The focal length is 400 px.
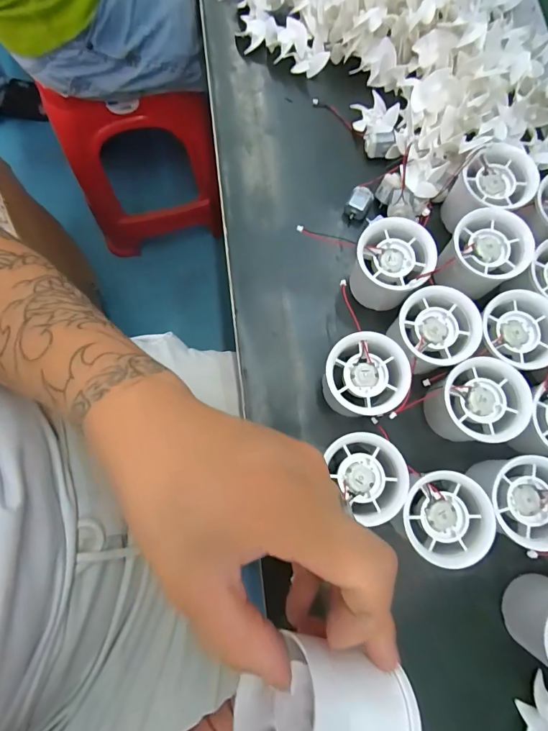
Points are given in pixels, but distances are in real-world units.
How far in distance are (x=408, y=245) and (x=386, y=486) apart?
0.176m

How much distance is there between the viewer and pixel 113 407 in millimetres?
189

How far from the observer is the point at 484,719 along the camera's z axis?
0.275 meters

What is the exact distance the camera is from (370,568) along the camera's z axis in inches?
5.27

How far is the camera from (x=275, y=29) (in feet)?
1.257

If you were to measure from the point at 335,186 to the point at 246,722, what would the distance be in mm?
368

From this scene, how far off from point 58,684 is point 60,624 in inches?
2.33

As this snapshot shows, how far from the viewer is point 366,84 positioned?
14.70 inches

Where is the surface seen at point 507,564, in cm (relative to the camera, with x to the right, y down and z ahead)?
(17.1, 14.5, 29.3)

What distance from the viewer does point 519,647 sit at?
282 millimetres

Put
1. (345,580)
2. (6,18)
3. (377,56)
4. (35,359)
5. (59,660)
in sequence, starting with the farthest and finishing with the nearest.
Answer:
(6,18)
(377,56)
(59,660)
(35,359)
(345,580)

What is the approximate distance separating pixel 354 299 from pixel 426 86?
0.595ft

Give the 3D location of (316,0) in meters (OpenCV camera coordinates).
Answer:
(0.039, -0.334, 0.366)

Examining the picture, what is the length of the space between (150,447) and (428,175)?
0.998 ft

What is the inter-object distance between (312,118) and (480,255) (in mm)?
206

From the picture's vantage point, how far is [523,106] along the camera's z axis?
0.342 meters

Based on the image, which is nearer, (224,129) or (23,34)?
(224,129)

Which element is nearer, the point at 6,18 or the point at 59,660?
the point at 59,660

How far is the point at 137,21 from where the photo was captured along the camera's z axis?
61.1 cm

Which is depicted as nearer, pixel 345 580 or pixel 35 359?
pixel 345 580

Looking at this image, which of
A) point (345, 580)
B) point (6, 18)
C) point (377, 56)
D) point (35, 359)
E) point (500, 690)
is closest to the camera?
point (345, 580)

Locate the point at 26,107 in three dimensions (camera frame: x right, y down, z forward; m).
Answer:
(-0.749, -0.780, 1.212)

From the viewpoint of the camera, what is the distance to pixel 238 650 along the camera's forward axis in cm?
15.1
